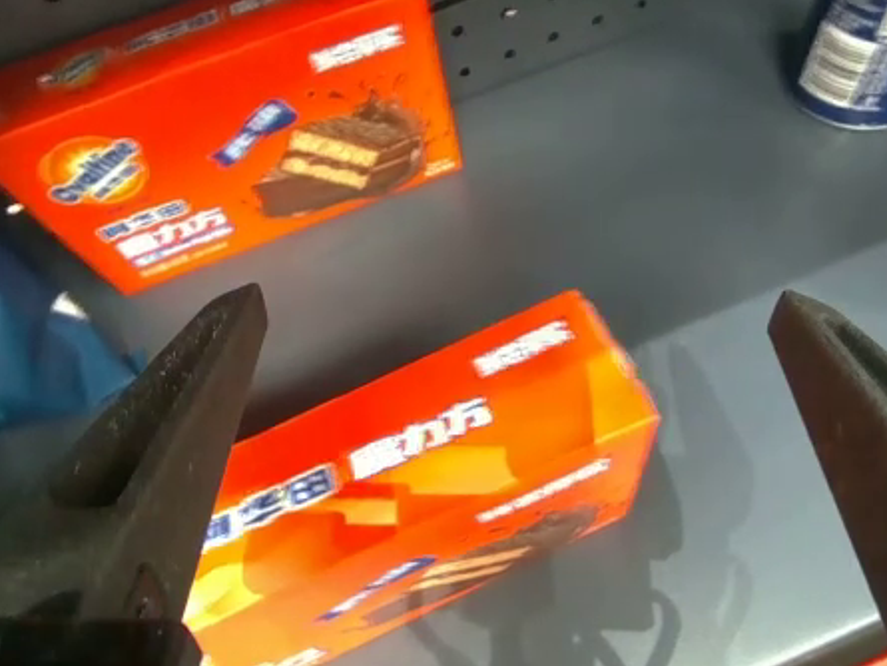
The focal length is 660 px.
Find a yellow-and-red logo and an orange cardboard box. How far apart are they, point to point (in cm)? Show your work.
Yellow-and-red logo: at (92, 168), depth ≈ 24.9 cm
Orange cardboard box: at (238, 116), depth ≈ 25.2 cm
Difference across the image ≈ 5.8 cm
Depth difference = 25.2 - 24.9 = 0.3 cm
Total distance = sqrt(difference across the image^2 + depth difference^2) = sqrt(5.8^2 + 0.3^2) = 5.8 cm
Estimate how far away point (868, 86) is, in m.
0.28
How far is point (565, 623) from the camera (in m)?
0.22
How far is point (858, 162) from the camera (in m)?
0.29
